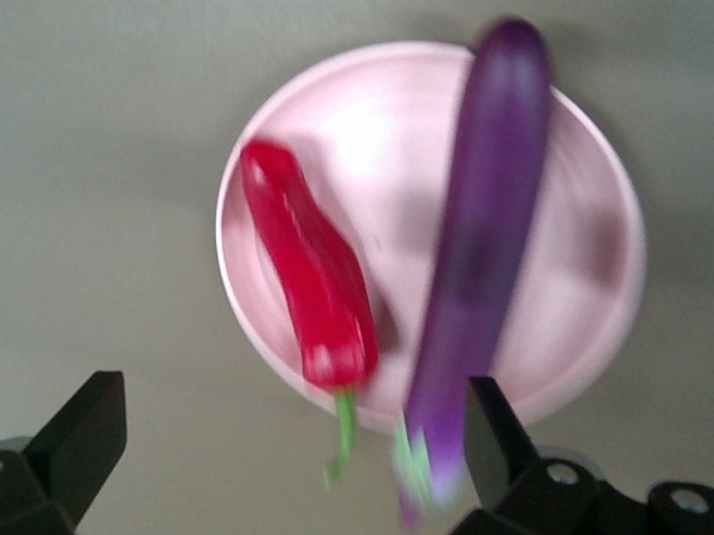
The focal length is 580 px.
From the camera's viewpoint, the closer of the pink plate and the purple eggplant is the purple eggplant.
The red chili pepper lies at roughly 26.5 centimeters from the camera.
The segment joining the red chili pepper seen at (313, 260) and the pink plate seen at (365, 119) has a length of 7.2 centimeters.
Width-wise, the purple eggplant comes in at 3.3 centimeters.
